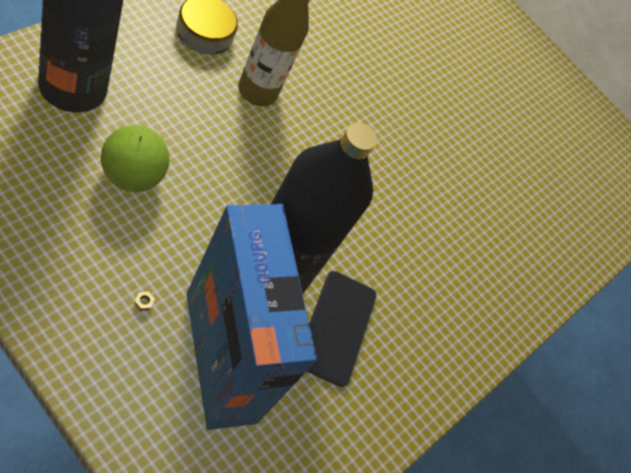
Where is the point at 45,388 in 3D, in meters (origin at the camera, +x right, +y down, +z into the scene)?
(-0.285, 0.160, 0.836)

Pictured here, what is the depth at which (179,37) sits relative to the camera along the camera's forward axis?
112.3 cm

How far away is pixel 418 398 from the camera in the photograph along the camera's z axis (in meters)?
0.977

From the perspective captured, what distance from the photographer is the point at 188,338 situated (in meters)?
0.916

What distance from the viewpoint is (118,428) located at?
33.11 inches

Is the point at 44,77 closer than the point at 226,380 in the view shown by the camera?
No

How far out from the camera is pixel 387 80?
122.7 centimetres

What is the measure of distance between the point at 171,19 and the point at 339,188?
1.713 ft

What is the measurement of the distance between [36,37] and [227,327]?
0.527m

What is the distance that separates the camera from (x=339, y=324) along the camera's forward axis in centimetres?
98.1

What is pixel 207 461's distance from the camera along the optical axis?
0.855 meters

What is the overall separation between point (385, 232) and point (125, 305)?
0.369 m

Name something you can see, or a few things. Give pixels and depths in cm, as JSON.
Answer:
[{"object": "bottle", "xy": [326, 197], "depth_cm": 76.4}, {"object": "nut", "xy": [146, 297], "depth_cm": 91.8}, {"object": "box", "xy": [248, 317], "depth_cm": 72.1}, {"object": "can", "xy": [207, 25], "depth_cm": 111.2}]

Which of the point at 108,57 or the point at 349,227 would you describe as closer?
the point at 349,227

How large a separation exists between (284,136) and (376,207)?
0.528 feet

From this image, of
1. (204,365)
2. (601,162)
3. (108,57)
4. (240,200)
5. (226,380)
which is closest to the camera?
(226,380)

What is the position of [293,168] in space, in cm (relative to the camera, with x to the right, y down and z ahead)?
(-2.2, -6.7, 78.6)

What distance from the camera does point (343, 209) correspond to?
2.533ft
